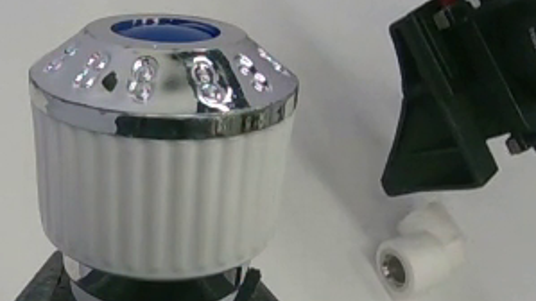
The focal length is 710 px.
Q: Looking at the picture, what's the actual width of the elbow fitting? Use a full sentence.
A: The width of the elbow fitting is 6.1 cm.
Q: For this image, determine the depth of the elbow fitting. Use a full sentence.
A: The distance between the lens and the elbow fitting is 43.5 cm.
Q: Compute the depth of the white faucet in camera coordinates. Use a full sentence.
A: Along the camera's viewing axis, the white faucet is 8.5 cm out.
